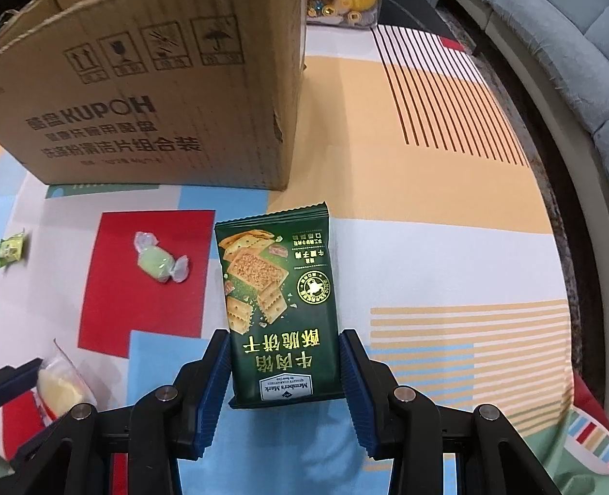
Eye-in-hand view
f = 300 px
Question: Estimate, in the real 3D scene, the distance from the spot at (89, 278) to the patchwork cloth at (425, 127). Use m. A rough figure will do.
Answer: 0.30

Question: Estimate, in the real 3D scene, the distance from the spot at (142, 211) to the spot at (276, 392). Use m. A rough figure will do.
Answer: 0.16

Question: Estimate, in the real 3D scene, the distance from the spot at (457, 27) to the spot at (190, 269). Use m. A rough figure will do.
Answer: 1.64

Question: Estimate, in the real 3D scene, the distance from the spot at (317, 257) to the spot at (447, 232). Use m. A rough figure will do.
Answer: 0.12

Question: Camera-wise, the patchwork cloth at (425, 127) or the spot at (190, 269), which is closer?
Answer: spot at (190, 269)

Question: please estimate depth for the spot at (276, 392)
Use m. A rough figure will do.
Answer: 0.11

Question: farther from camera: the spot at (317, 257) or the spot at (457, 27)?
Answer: spot at (457, 27)

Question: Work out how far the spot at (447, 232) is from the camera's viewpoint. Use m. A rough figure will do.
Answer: 0.20

